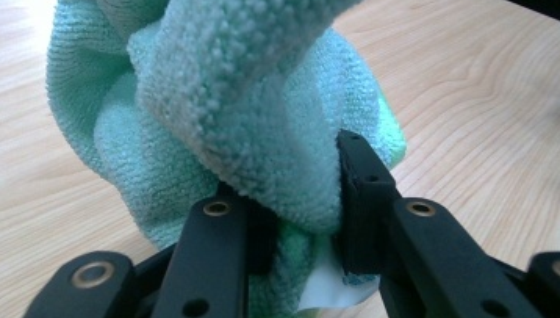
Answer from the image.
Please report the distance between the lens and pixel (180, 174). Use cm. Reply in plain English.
The z-distance from the camera to pixel (180, 174) is 8.9 cm.
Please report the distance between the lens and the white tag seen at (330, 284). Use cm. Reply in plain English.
The z-distance from the camera to the white tag seen at (330, 284) is 8.1 cm.
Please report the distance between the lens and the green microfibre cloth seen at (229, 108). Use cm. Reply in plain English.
The z-distance from the camera to the green microfibre cloth seen at (229, 108) is 6.2 cm.
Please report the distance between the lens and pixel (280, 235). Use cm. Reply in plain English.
The z-distance from the camera to pixel (280, 235) is 8.5 cm.
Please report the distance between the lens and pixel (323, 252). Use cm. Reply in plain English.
The z-distance from the camera to pixel (323, 252) is 8.7 cm.
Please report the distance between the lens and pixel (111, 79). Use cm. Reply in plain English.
The z-distance from the camera to pixel (111, 79) is 10.0 cm.
